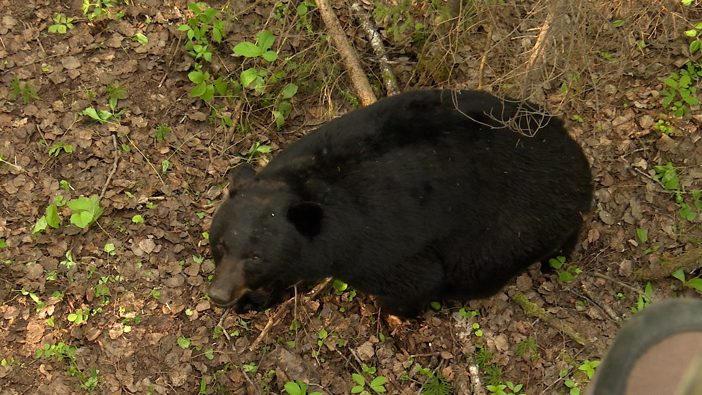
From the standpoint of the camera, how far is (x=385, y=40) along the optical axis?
5.78 meters

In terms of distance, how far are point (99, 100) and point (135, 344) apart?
83.7 inches

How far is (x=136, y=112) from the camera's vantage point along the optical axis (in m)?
5.06

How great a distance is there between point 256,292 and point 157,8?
2883mm

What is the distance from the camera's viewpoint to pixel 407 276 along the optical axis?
4115mm

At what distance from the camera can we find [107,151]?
485 cm

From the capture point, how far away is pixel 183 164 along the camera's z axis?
503cm

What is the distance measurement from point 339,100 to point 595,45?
2.35 metres

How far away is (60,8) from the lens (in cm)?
517

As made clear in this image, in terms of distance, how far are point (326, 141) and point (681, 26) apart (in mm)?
4001

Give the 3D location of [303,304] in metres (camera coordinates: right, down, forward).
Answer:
(-0.38, 0.86, 4.65)

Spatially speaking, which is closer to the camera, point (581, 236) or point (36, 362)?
point (36, 362)

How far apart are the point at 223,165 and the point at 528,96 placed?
270 cm

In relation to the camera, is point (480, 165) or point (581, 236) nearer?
point (480, 165)

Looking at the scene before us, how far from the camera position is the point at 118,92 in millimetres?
5003

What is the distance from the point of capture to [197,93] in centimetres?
514

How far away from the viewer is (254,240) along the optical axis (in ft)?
12.2

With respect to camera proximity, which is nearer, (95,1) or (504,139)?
(504,139)

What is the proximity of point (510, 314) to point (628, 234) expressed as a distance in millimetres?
1395

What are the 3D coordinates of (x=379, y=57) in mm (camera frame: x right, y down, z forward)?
(283, -1386, 5600)

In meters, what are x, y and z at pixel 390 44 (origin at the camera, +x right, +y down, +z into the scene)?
(0.41, -1.56, 5.76)
